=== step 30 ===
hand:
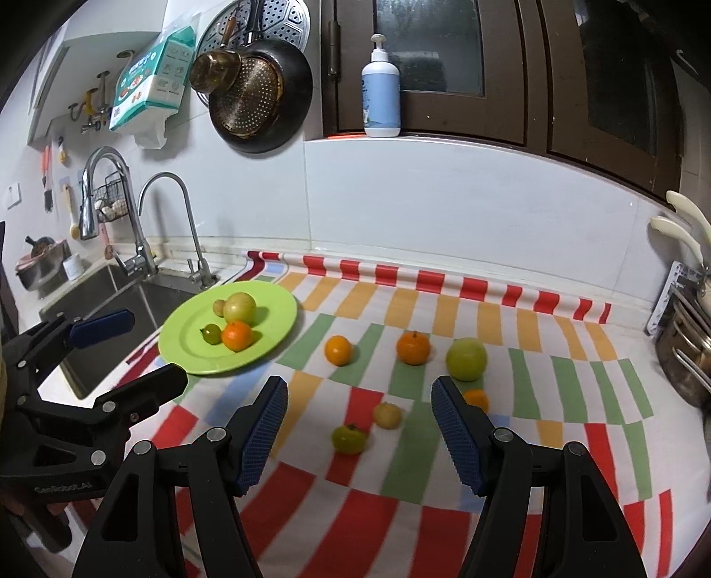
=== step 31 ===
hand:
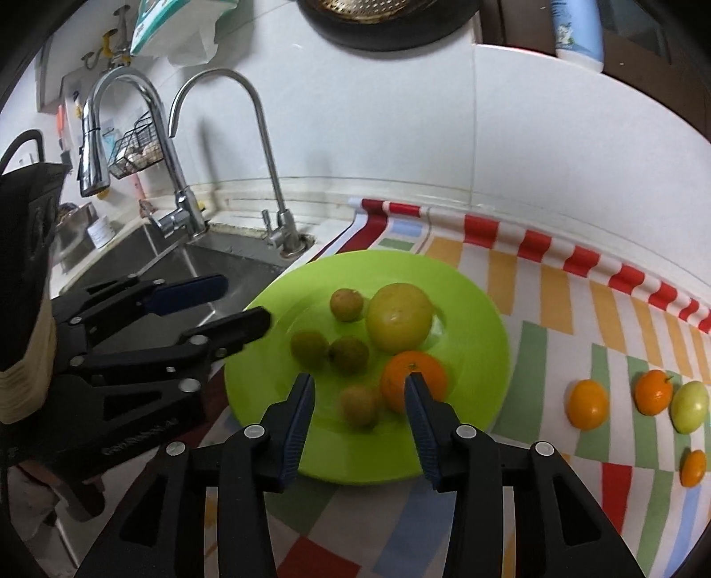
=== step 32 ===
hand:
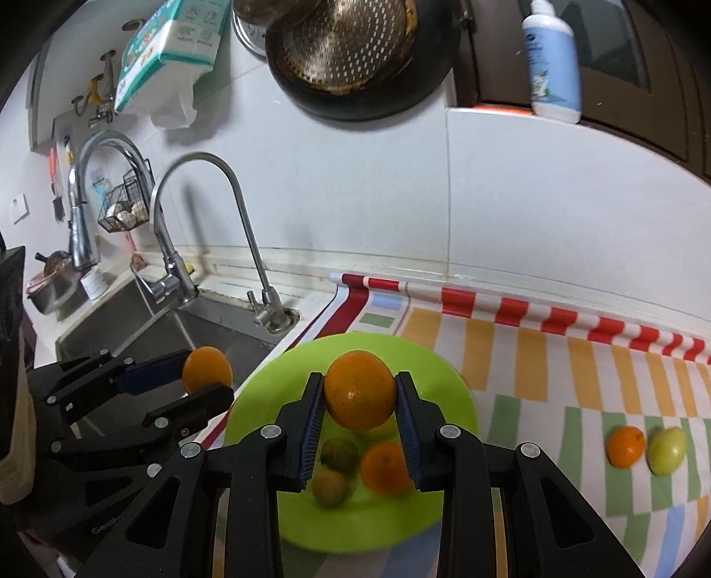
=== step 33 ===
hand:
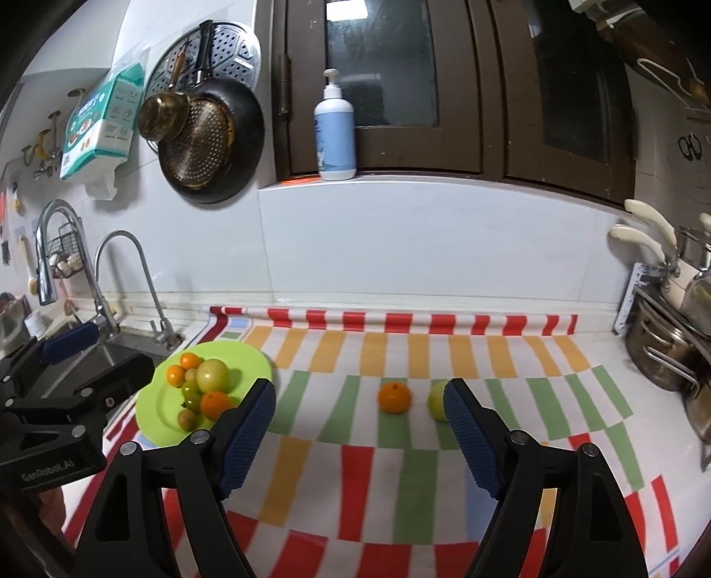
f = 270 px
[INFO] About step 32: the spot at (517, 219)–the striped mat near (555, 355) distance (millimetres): 161
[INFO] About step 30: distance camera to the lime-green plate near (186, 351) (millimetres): 319
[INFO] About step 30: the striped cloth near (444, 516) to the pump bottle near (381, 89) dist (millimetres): 523
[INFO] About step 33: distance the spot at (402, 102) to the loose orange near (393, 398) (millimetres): 457
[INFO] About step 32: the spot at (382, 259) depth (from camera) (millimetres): 363
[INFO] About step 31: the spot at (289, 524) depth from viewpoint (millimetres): 120
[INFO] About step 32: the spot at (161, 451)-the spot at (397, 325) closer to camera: spot at (161, 451)
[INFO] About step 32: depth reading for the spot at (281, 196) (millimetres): 373
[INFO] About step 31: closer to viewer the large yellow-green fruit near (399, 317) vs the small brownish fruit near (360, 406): small brownish fruit
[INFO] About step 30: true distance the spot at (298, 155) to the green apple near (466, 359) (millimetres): 410
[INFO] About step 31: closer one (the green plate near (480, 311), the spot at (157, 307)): spot at (157, 307)
